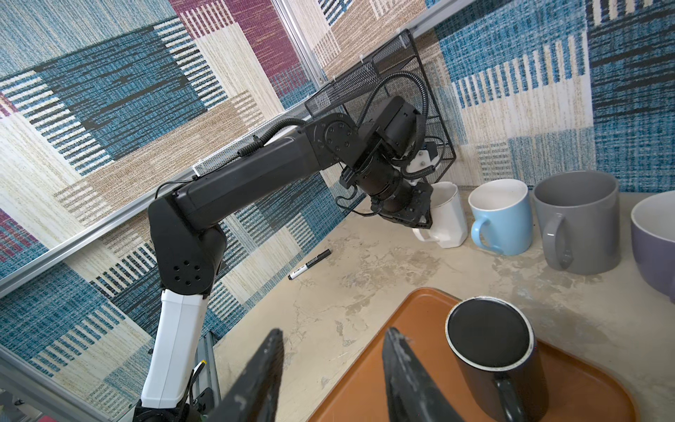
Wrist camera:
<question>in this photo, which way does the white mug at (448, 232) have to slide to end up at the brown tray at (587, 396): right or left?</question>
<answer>right</answer>
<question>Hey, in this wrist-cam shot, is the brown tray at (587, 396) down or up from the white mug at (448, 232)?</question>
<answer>down</answer>
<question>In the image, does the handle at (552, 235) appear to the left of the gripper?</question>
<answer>Nope.</answer>
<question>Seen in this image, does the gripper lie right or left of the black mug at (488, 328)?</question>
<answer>left</answer>
